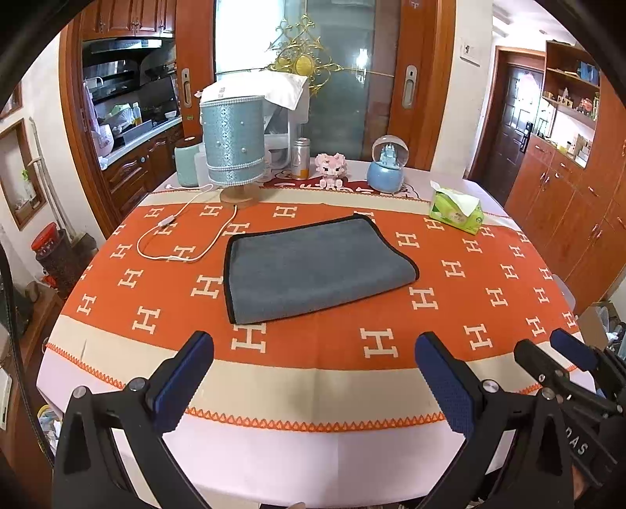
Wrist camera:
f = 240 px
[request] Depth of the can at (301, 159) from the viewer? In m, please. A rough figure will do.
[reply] 0.60
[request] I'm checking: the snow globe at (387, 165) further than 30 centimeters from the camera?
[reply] yes
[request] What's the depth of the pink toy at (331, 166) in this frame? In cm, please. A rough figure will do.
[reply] 58
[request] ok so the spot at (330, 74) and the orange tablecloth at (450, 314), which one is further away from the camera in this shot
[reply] spot at (330, 74)
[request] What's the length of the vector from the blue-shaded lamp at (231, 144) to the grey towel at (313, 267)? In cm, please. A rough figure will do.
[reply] 29
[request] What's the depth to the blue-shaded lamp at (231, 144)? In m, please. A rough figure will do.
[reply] 0.41
